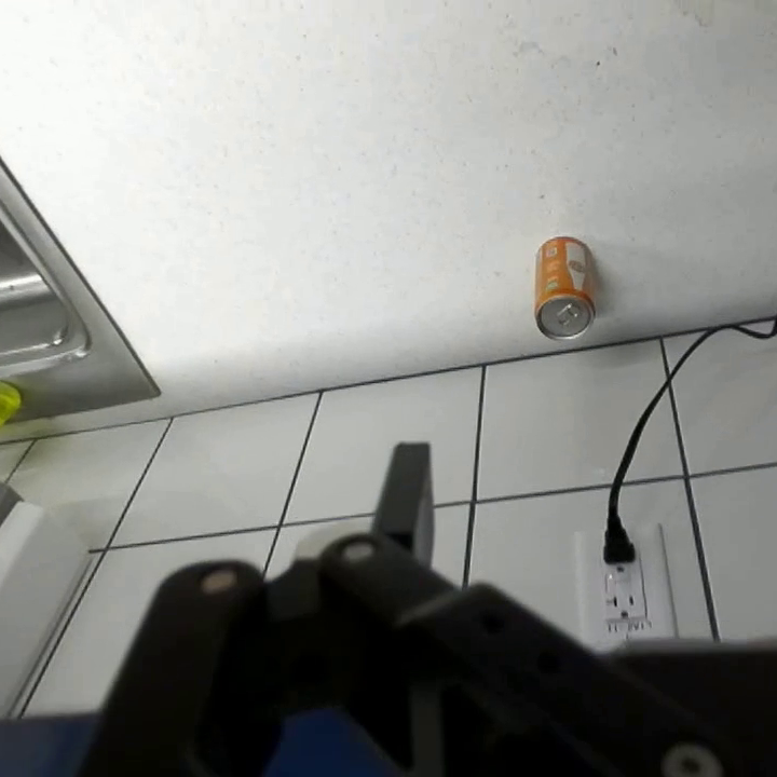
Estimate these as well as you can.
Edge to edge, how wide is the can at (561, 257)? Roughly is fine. ~2 inches
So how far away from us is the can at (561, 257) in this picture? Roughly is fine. ~30 inches
